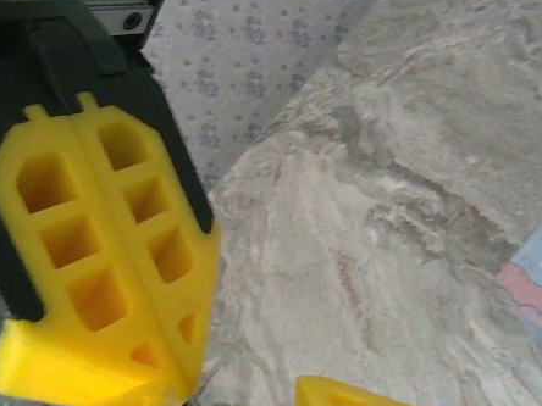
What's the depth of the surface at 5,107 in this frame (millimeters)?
81 millimeters
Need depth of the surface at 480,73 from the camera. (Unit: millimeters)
535 millimeters
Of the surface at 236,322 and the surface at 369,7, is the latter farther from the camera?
Yes
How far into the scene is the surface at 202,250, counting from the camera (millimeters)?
97 millimeters
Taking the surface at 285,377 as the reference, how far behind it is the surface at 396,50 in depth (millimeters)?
217 millimeters
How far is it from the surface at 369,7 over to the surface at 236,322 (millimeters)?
605 millimeters
